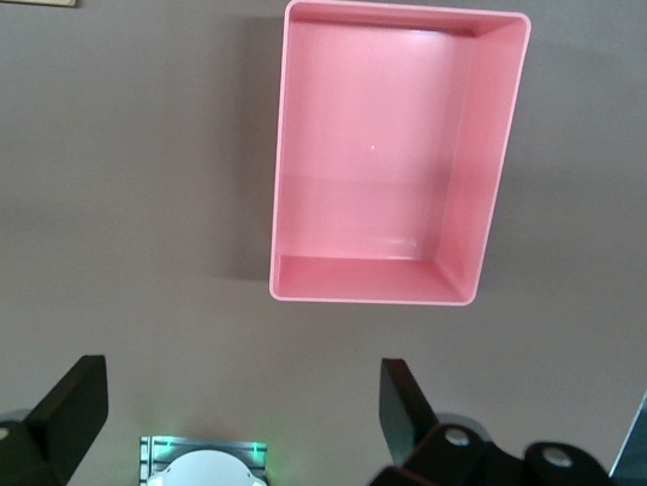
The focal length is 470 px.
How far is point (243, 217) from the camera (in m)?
0.604
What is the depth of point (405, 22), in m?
0.517
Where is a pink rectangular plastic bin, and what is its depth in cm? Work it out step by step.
Pixel: (398, 101)
Edges: (278, 148), (502, 163)
Apparent size = √((502 - 278)² + (163 - 148)²) = 225 px
Physical size ≈ 25.3 cm
Depth = focal length × physical size / apparent size = 470 × 25.3 / 225 = 52.8 cm
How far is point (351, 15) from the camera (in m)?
0.493
